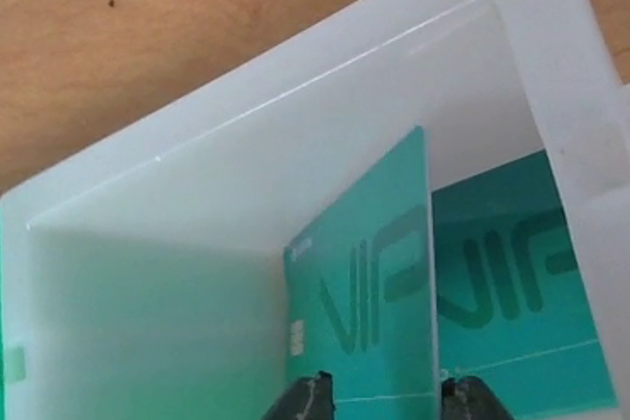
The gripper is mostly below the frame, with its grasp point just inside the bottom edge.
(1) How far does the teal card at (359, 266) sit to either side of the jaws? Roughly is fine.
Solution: Left 5 mm.
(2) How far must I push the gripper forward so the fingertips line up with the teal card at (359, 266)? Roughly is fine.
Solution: 38 mm.
